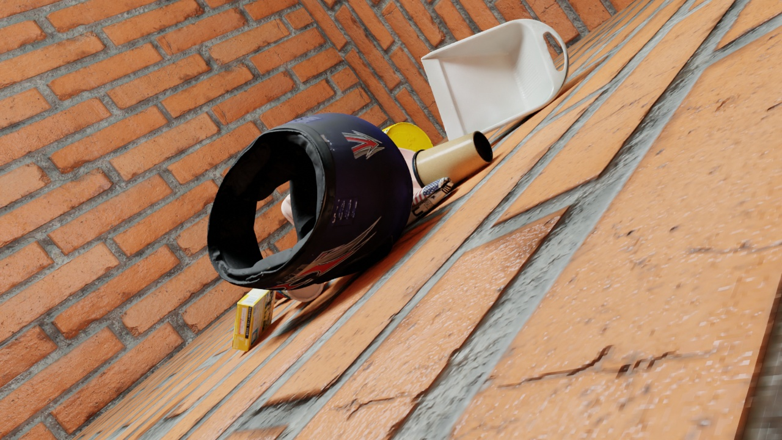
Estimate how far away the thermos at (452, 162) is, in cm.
100.7
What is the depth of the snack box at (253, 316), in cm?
102.5
